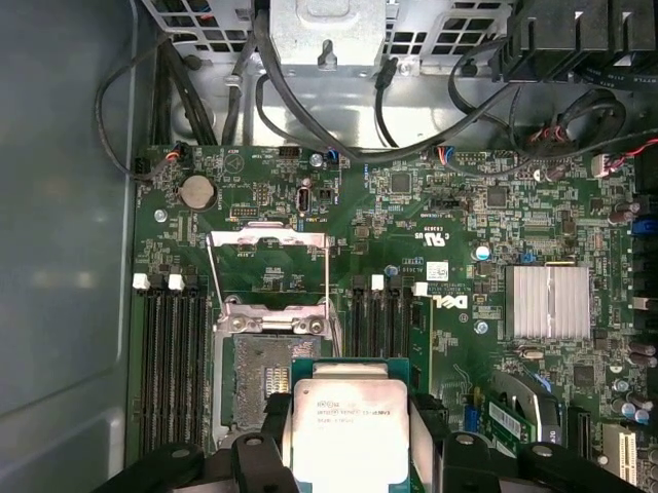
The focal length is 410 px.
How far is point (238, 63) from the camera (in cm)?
26.0
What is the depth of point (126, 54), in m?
0.240
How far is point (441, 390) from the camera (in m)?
0.241
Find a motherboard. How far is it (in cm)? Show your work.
Location: (478, 279)
Endpoints: (132, 303), (633, 321)
Size in pixels = sqrt((633 - 132)**2 + (321 - 303)**2) = 501 px
Real size ~ 29.9 cm
Distance from the camera = focal length * real size / size in pixels = 410 * 29.9 / 501 = 24.5 cm
